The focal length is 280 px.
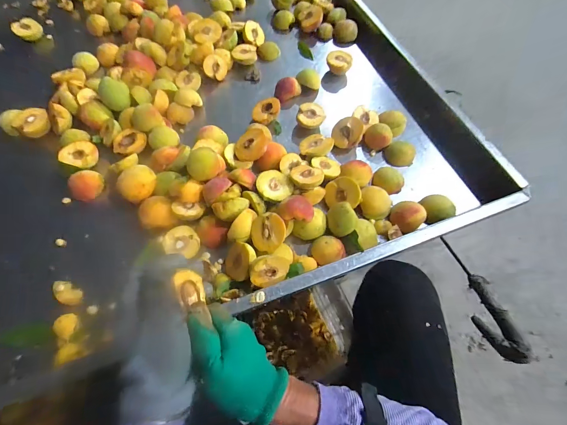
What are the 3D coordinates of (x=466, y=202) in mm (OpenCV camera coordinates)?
(369, -21, 560)

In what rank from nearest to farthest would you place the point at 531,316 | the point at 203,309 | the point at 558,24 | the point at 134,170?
the point at 203,309 < the point at 134,170 < the point at 531,316 < the point at 558,24

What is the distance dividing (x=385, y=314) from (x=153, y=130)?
22.55 inches

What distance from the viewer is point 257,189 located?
487 mm

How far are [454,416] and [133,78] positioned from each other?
2.773 ft

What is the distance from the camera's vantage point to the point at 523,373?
76.5cm

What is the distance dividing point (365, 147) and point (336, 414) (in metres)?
0.488

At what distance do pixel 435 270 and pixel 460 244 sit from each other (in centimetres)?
18.7

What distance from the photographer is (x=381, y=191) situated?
0.519 metres

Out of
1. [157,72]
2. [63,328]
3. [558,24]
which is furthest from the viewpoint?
[558,24]

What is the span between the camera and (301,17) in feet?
2.484

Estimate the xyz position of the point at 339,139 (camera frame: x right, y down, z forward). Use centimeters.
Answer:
(11.8, -15.3, 58.5)

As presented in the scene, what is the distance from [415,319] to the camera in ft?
1.581

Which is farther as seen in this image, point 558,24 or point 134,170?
point 558,24

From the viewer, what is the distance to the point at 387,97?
67.4 cm

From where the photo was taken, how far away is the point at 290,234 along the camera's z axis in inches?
19.23

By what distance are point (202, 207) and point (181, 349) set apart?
27.6cm

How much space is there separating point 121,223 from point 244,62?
0.479 metres

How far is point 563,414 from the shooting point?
0.738 metres

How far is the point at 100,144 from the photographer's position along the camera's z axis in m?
0.599

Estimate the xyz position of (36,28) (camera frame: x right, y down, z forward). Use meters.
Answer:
(-0.657, -0.488, 0.740)

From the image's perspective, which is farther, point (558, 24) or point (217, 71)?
point (558, 24)

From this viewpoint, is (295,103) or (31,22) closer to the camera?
(295,103)
